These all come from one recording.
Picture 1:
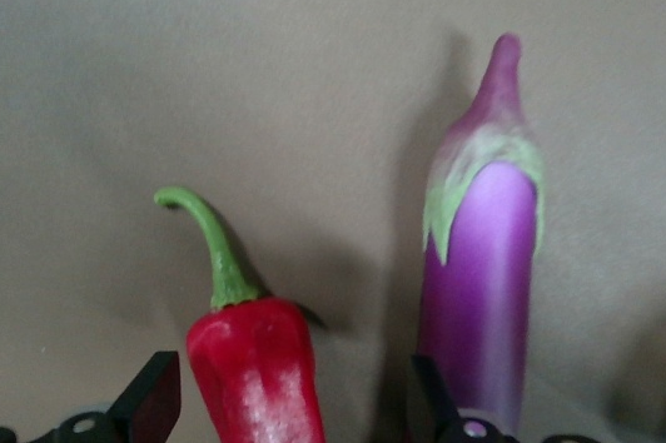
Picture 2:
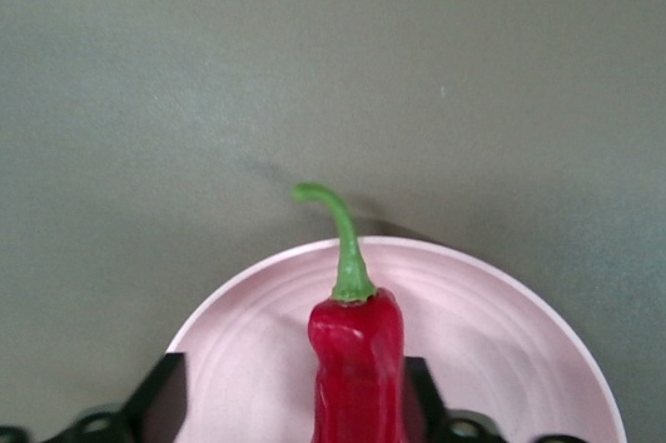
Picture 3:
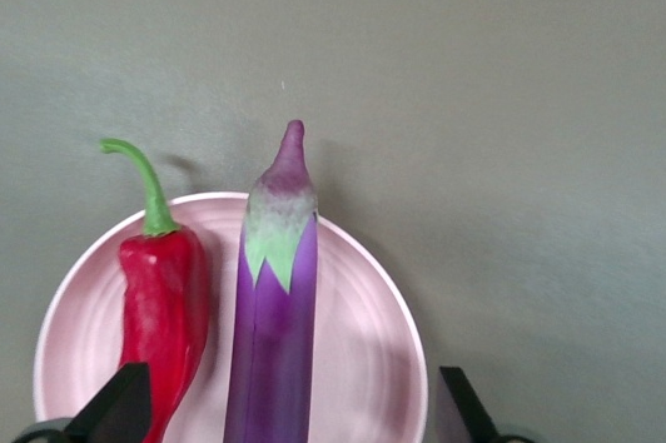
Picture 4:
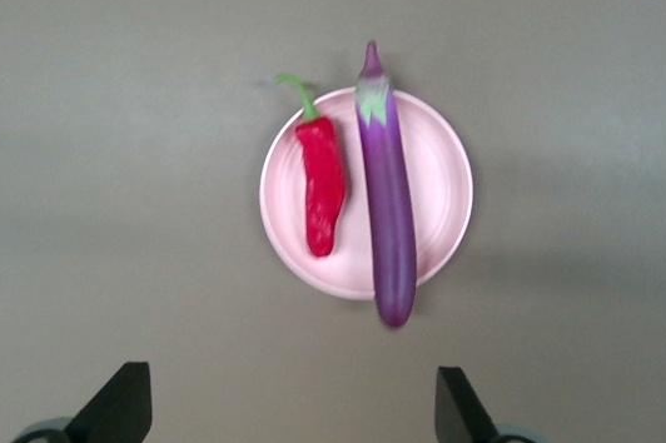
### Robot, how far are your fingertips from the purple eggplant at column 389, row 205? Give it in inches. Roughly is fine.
about 11 inches

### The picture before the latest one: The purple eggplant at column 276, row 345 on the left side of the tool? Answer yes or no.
yes

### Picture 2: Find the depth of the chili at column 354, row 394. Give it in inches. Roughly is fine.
about 7 inches

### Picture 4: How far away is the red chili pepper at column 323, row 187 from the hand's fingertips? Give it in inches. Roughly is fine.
about 11 inches

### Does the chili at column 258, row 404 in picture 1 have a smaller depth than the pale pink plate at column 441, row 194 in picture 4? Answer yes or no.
yes

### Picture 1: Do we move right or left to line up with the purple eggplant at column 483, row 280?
right

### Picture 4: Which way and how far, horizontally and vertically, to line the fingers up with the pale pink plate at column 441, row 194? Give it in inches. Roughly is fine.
right: 5 inches / up: 2 inches

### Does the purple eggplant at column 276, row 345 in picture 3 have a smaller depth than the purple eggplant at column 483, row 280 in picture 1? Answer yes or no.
no

